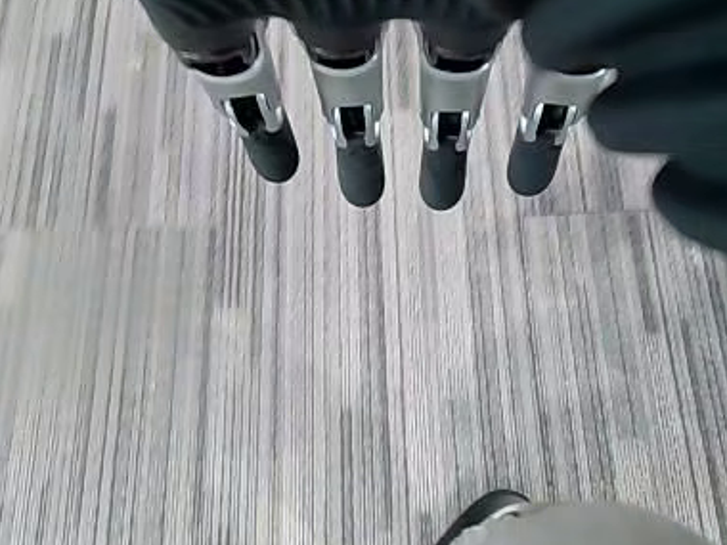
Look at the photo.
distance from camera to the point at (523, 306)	0.528 meters.
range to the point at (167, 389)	0.520 meters.
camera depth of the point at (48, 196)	0.581 meters.
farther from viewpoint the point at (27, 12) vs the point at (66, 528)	The point at (27, 12).
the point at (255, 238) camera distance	0.561 meters.
